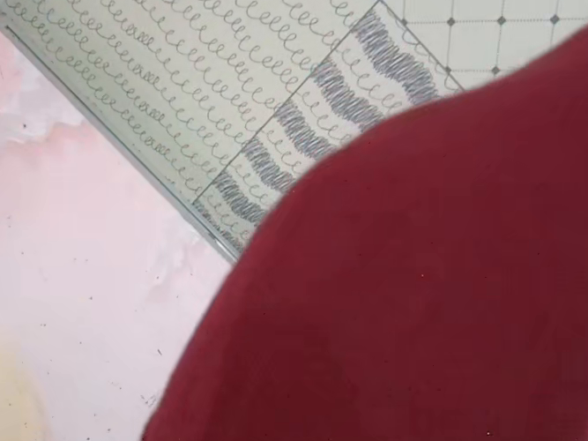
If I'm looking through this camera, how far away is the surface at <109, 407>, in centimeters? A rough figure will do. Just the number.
42
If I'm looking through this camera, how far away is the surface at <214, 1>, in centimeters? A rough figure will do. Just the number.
63
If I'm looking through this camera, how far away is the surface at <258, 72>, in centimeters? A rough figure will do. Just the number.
65
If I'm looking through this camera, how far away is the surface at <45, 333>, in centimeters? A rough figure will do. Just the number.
42
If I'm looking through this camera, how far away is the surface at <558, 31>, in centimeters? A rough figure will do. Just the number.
58
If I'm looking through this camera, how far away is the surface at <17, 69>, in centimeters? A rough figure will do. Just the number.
57
